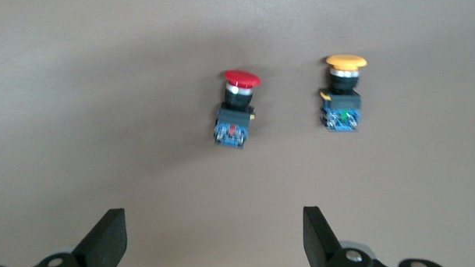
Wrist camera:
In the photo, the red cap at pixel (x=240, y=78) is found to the right of the gripper.
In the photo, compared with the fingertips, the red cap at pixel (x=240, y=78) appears higher.
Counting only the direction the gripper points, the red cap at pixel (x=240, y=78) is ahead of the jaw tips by 149 mm.
